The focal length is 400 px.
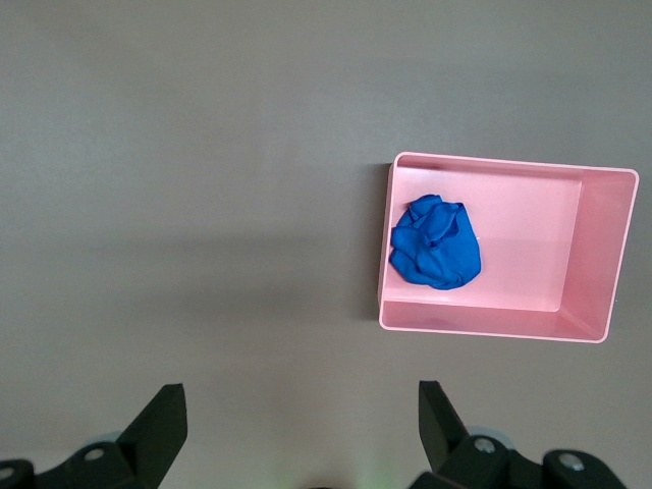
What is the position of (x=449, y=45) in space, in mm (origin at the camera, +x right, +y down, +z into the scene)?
(180, -298, 580)

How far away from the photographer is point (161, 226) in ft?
2.06

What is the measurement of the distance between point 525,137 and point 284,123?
36.9 cm

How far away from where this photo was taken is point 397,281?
0.64 m

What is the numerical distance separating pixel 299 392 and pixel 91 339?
0.36m

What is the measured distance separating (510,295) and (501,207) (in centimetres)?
14.7

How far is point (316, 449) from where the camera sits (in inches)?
27.38

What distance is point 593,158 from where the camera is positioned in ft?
1.99

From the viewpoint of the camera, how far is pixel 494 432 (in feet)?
2.25

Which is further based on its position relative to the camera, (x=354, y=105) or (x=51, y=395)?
(x=51, y=395)

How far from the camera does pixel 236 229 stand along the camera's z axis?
2.062 feet

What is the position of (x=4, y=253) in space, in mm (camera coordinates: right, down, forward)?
(-529, 11, 638)

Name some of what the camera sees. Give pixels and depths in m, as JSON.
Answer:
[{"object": "wad", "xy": [436, 242], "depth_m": 0.606}, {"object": "bin", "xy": [601, 254], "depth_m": 0.559}]

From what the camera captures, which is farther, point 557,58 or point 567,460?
point 557,58

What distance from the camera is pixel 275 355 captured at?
665 millimetres

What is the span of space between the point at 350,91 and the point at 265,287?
0.34m

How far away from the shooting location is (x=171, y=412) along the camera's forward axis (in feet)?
0.45

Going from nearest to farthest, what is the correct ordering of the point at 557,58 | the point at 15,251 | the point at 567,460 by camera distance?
the point at 567,460 < the point at 557,58 < the point at 15,251
